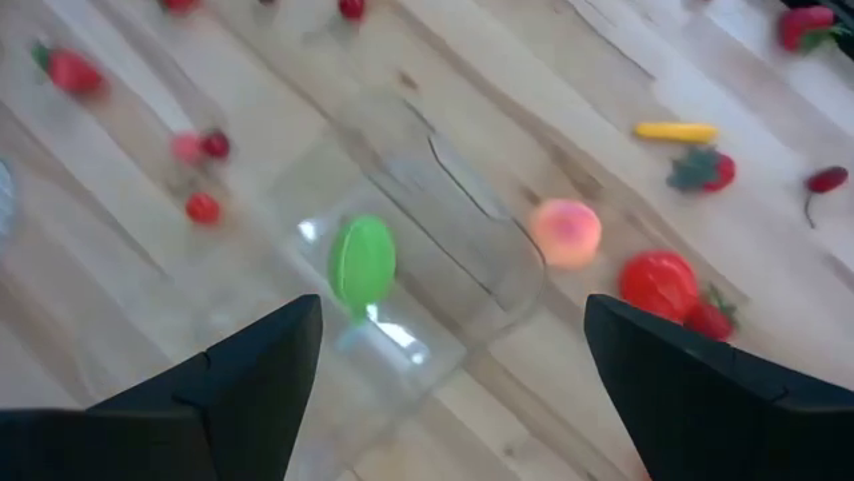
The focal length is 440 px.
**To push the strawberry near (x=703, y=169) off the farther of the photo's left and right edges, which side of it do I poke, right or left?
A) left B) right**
B

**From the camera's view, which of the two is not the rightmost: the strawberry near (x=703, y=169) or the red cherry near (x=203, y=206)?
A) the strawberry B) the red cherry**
B

